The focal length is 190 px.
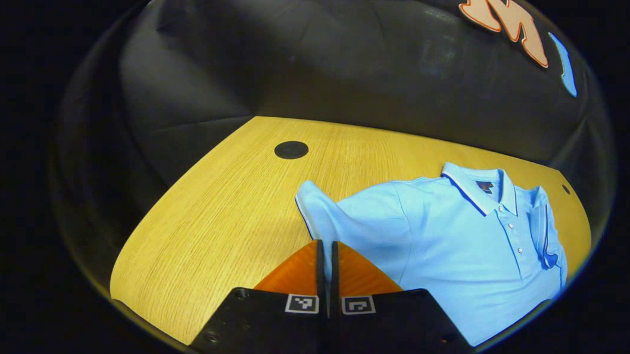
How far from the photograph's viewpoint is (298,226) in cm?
17.0

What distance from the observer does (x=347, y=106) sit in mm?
316

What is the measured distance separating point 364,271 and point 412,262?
77 millimetres

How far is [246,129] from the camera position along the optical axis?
12.72 inches

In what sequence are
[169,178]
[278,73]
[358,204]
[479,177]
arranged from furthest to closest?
[169,178], [278,73], [479,177], [358,204]

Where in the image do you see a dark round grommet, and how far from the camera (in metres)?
(292, 150), 0.271 metres

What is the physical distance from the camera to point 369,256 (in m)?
0.148

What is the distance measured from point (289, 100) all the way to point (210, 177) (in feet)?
0.687

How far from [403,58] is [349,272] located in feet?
1.109

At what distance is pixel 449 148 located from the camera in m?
0.306

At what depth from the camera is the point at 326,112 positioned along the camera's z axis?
0.332 meters

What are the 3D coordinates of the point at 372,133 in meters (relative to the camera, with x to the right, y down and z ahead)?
(0.105, -0.090, 0.329)

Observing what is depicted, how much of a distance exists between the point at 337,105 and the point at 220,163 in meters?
0.226

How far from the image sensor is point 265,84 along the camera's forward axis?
302mm

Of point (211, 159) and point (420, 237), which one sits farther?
point (211, 159)

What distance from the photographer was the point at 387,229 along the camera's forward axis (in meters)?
0.173

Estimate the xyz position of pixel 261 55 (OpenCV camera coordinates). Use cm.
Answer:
(-10.1, -24.0, 26.0)

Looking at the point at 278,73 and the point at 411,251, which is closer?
the point at 411,251
